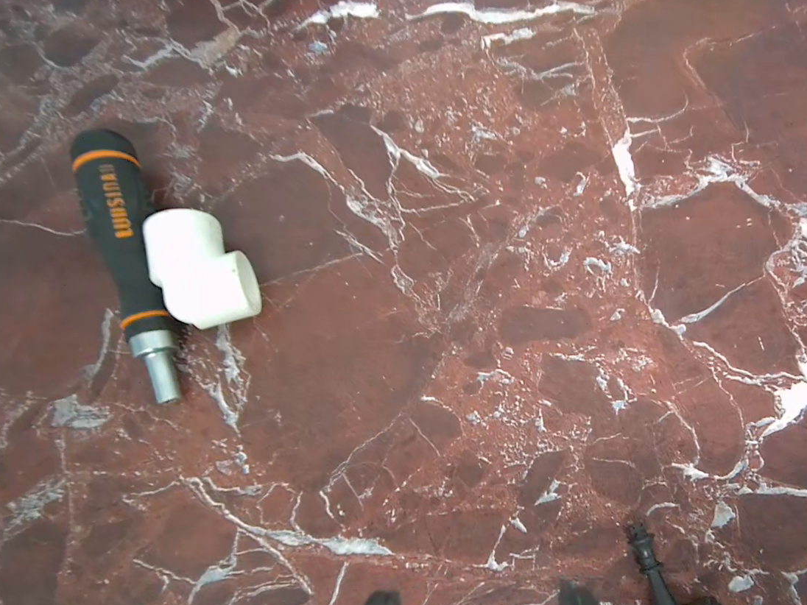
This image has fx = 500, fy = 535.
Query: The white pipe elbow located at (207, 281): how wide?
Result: 4.9 centimetres
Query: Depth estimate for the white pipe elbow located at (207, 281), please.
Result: 25.9 centimetres
